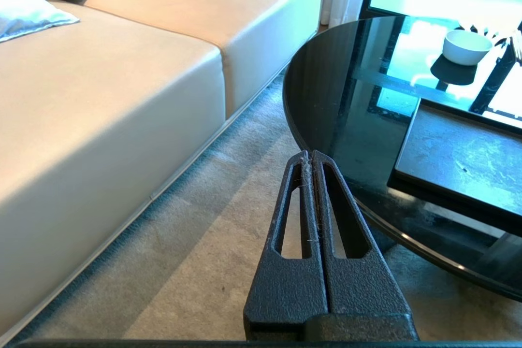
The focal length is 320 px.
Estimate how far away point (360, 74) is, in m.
0.739
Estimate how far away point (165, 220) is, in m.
0.960
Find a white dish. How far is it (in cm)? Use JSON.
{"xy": [468, 45], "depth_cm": 81.9}
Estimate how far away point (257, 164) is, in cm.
114.5
